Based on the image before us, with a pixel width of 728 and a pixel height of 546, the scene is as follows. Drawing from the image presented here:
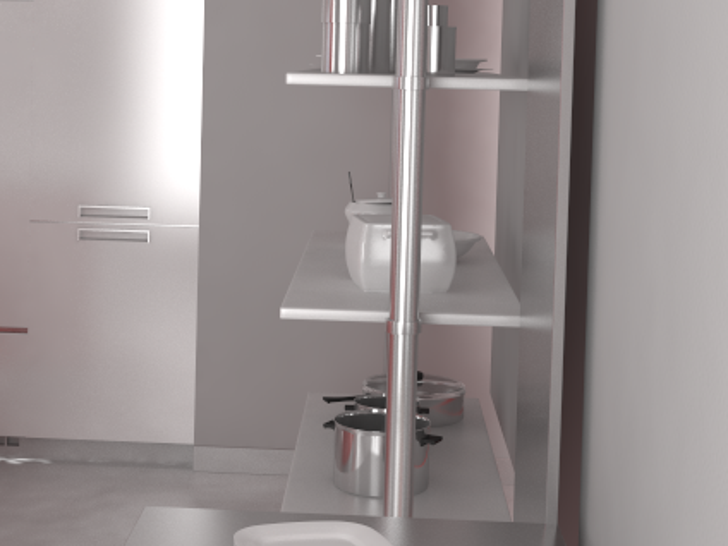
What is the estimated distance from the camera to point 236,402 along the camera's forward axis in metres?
5.40

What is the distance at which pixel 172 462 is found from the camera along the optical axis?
18.0 feet

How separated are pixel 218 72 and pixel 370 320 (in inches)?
84.2

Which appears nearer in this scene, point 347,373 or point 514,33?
point 514,33

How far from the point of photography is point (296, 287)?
11.8ft

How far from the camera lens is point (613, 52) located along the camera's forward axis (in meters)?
2.45

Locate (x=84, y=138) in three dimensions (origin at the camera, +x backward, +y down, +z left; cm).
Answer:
(-528, -47, 98)

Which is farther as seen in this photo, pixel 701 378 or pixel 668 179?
pixel 668 179

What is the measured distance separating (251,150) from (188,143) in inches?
8.8

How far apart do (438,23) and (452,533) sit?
1237 millimetres

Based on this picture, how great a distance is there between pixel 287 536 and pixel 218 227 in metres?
3.04

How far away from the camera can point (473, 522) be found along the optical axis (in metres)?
2.66

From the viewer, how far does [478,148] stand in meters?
5.27

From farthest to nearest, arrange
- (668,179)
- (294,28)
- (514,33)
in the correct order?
1. (294,28)
2. (514,33)
3. (668,179)

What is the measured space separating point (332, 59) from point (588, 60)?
0.66m

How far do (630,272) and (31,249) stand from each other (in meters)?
3.47

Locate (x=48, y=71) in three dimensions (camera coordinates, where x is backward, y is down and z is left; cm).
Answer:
(-525, -70, 110)

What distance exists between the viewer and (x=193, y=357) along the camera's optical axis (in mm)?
5384

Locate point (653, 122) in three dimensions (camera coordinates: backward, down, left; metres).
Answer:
(-2.08, -0.21, -0.39)

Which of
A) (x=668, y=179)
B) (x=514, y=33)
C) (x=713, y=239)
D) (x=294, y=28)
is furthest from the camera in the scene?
(x=294, y=28)

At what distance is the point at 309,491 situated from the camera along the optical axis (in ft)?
12.3

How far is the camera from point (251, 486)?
5265mm

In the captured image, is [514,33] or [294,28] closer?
[514,33]
